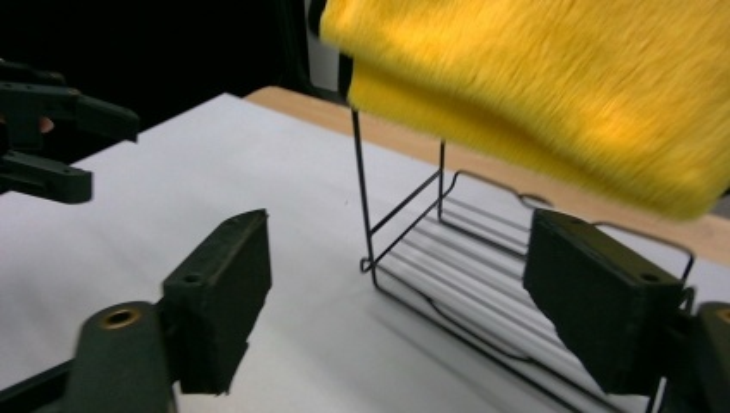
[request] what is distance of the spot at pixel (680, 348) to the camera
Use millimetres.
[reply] Roughly 65 millimetres.
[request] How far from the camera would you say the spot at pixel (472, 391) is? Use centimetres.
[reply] The spot at pixel (472, 391) sits about 25.6 centimetres away.
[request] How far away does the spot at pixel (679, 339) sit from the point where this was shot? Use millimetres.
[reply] Depth: 65 millimetres.
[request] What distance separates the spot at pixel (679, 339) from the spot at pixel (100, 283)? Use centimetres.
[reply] Around 43.0 centimetres.
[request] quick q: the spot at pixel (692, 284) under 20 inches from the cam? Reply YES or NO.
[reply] YES
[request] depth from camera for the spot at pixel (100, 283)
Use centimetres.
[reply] 35.9 centimetres from the camera.
